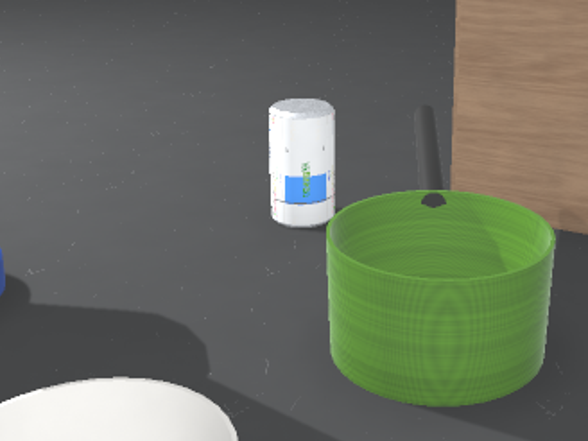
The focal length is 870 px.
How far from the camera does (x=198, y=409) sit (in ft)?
1.77

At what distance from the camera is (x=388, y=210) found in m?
0.72

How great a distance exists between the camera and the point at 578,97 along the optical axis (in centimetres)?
81.8

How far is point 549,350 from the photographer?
2.178ft

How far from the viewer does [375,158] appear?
1.10m

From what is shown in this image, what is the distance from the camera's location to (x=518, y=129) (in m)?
0.86

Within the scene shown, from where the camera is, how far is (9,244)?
89.1cm

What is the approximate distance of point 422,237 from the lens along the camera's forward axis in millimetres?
736

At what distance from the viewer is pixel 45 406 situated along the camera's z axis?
555mm
